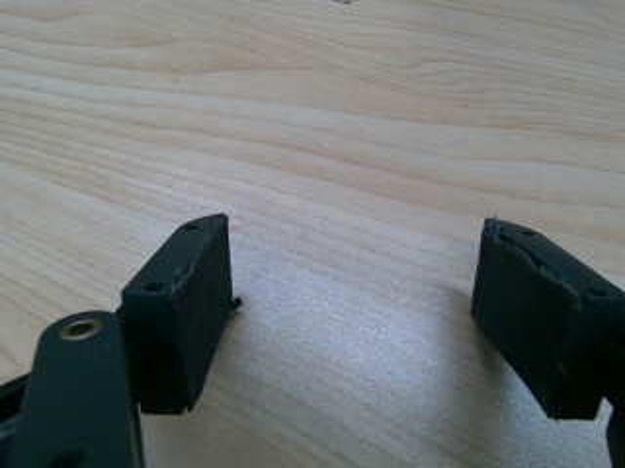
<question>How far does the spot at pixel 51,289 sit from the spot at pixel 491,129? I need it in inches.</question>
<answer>6in.</answer>
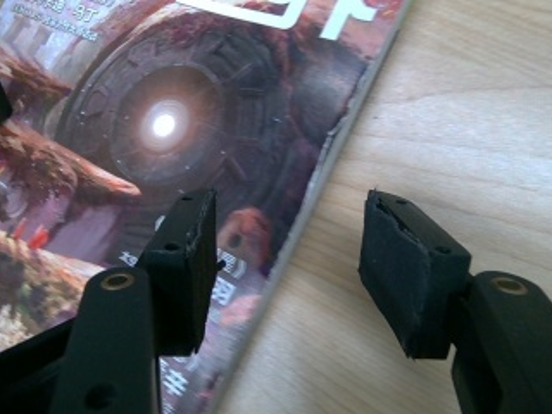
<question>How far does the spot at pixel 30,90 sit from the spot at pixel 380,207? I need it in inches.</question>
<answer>6in.</answer>
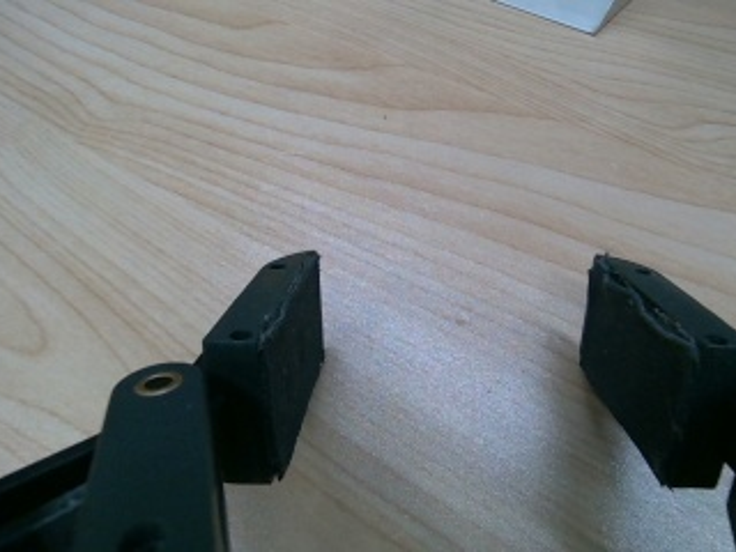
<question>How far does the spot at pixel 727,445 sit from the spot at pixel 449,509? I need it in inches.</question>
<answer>2in.</answer>
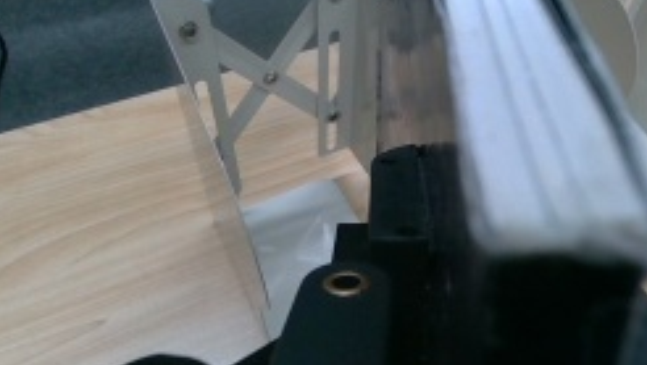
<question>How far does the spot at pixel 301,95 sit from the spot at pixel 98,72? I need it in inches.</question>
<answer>48in.</answer>
